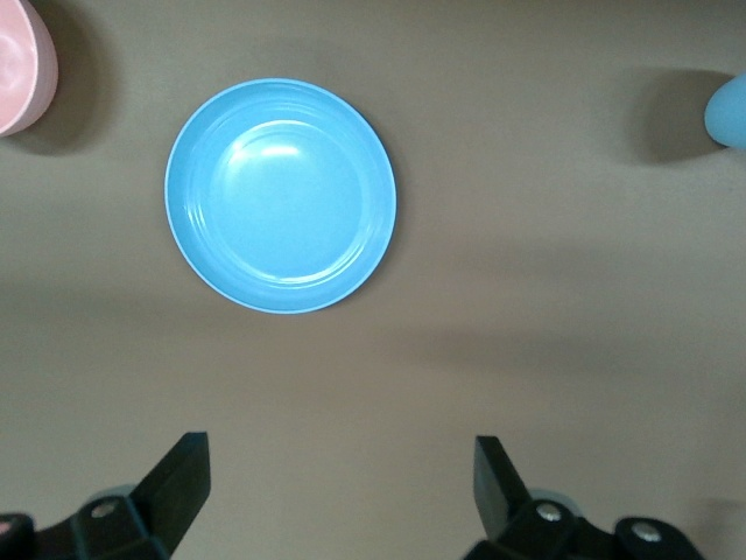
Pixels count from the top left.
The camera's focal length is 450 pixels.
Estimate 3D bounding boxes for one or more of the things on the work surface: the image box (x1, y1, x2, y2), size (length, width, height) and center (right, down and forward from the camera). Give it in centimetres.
1. blue plate: [166, 78, 396, 314]; [19.5, 19.3, 1.9]; [-8.0, -6.9, 39.8] cm

